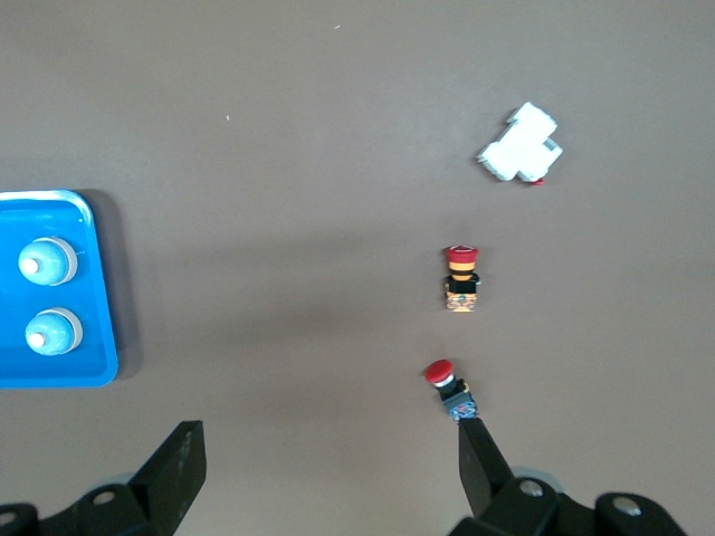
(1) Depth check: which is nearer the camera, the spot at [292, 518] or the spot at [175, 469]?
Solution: The spot at [175, 469]
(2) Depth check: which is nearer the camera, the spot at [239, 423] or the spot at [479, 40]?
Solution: The spot at [479, 40]
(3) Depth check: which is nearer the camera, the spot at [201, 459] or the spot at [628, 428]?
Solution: The spot at [201, 459]
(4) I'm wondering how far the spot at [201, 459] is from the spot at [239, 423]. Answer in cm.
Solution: 49.8 cm
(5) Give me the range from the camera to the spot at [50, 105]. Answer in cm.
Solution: 53.5 cm
